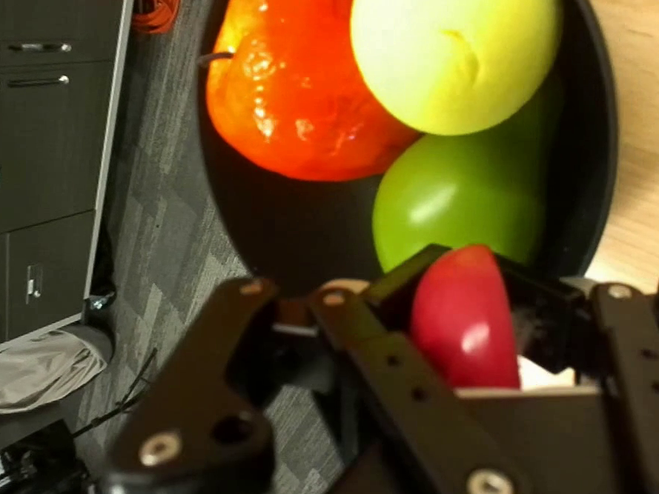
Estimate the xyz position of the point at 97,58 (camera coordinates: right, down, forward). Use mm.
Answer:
(-667, -545, 1638)

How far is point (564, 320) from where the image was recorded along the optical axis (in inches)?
5.07

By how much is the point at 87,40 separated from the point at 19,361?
4.589 feet

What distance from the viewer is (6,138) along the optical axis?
5.207 feet

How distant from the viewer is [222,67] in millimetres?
196

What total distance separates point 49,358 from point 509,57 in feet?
8.680

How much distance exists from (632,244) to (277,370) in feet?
0.489

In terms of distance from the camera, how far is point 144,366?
2.500 meters

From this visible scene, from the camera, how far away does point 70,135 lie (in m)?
1.740

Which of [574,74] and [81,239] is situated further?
[81,239]

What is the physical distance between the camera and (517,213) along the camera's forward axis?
6.84 inches

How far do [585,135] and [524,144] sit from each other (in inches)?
0.74

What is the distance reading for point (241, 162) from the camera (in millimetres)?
254

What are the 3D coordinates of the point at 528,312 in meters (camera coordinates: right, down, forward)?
(0.051, 0.017, 0.136)

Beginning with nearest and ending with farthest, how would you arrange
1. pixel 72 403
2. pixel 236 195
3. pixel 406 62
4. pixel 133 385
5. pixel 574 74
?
1. pixel 406 62
2. pixel 574 74
3. pixel 236 195
4. pixel 133 385
5. pixel 72 403

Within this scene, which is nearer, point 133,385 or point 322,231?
point 322,231

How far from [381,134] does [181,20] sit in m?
1.666

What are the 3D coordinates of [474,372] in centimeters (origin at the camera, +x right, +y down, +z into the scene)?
(2.9, 2.6, 10.9)

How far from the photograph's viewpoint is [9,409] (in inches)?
96.47

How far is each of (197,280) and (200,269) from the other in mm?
55

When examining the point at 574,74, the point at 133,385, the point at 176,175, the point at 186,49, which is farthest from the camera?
the point at 133,385

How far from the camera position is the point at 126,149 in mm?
2067

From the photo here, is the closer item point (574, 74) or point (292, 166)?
point (574, 74)
